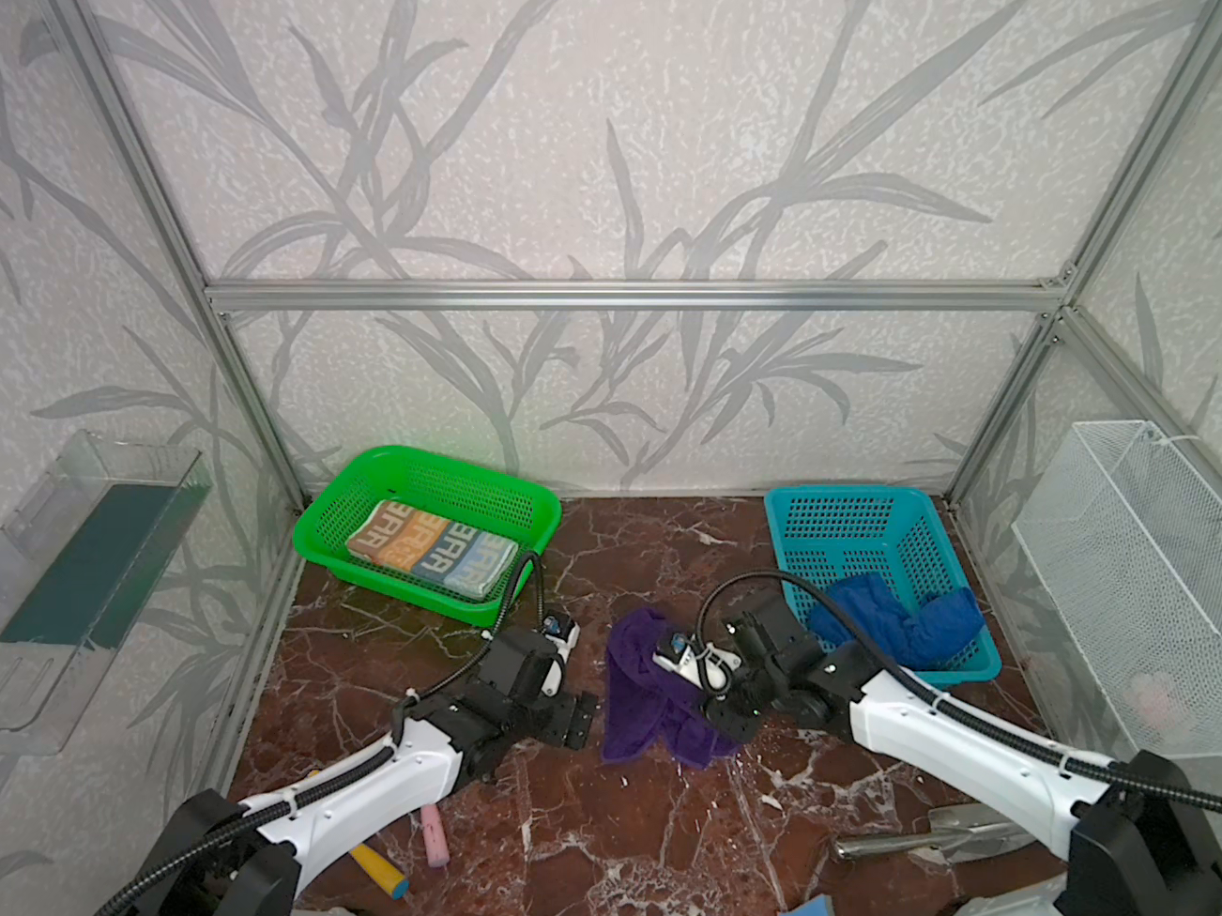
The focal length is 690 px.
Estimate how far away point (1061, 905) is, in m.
0.468
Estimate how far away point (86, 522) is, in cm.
76.0
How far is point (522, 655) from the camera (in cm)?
66.1
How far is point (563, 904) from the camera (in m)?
0.815
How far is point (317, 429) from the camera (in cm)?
116.6
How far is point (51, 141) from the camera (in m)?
0.725
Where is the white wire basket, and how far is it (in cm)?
(1199, 619), 63.4 cm
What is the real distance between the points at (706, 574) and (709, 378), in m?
0.316
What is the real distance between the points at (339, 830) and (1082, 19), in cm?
108.3
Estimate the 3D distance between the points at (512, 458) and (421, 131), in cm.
52.1
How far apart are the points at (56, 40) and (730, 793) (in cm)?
113.6
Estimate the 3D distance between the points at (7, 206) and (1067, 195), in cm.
120.1
